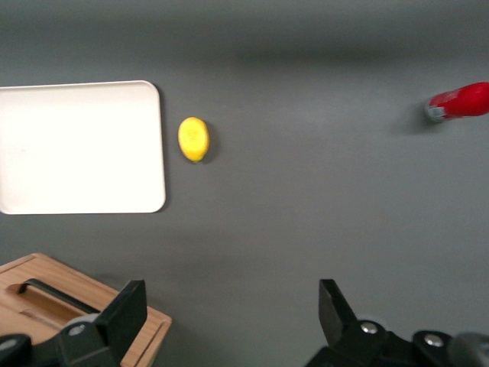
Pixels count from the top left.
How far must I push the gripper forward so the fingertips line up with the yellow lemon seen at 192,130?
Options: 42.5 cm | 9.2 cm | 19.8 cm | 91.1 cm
42.5 cm
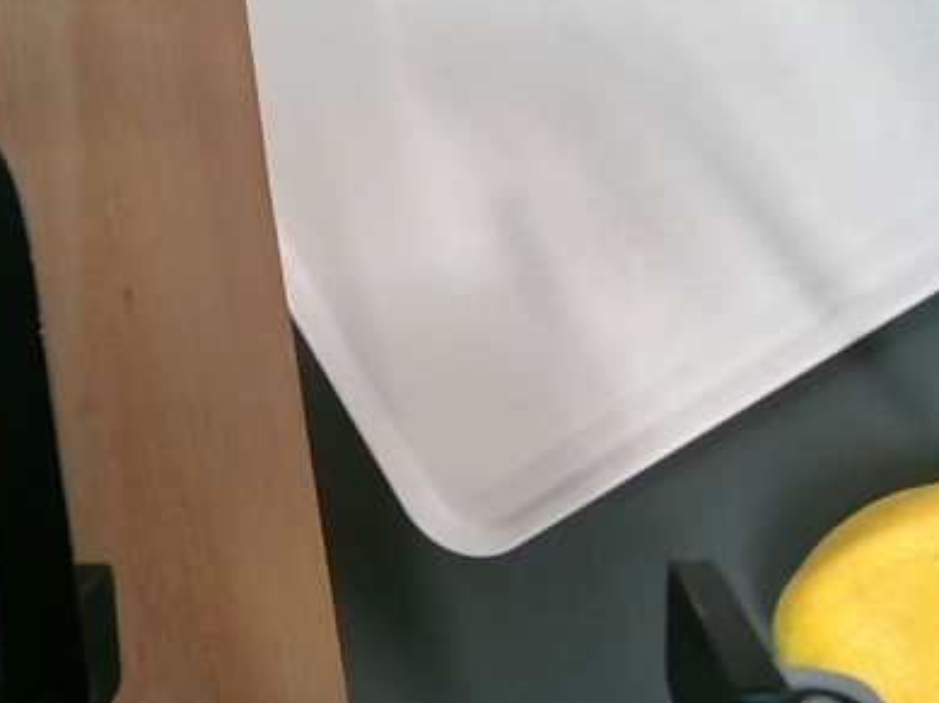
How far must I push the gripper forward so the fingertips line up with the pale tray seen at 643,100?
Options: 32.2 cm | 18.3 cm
18.3 cm
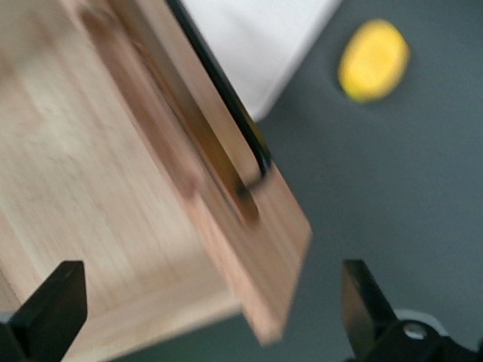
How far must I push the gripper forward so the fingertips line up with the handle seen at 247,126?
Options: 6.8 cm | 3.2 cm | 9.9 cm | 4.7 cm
9.9 cm
